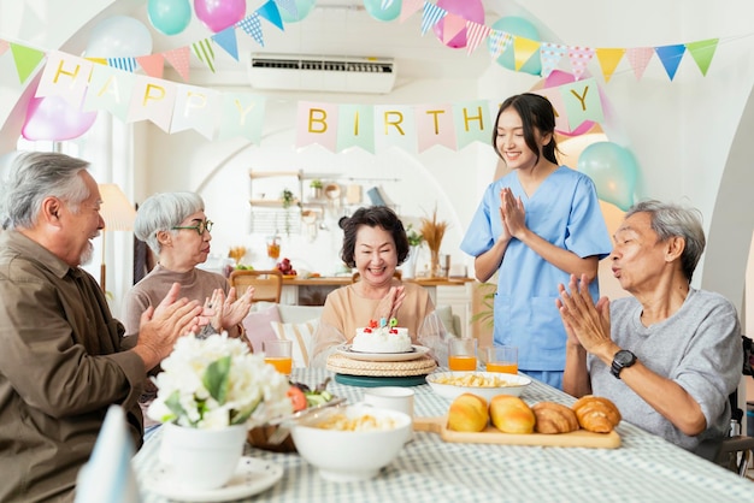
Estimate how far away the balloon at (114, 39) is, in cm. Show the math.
Edges: (88, 41), (152, 40)
Actual span ≈ 32.3 cm
Span in the image = √((152 − 88)² + (41 − 40)²) = 64 px
Focal length ≈ 700 px
Depth = focal length × actual span / span in the image = 700 × 32.3 / 64 = 353.3 cm
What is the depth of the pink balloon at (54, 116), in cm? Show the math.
Edges: (25, 118), (95, 119)
Actual span ≈ 34.0 cm
Span in the image = √((95 − 25)² + (119 − 118)²) = 70 px
Depth = focal length × actual span / span in the image = 700 × 34.0 / 70 = 340.0 cm
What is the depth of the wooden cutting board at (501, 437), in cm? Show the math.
Edges: (412, 427), (621, 443)
Actual span ≈ 36.4 cm
Span in the image = √((621 − 412)² + (443 − 427)²) = 210 px
Depth = focal length × actual span / span in the image = 700 × 36.4 / 210 = 121.3 cm
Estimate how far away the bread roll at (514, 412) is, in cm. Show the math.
Edges: (489, 415), (534, 415)
Actual span ≈ 8.0 cm
Span in the image = 534 − 489 = 45 px
Depth = focal length × actual span / span in the image = 700 × 8.0 / 45 = 124.4 cm
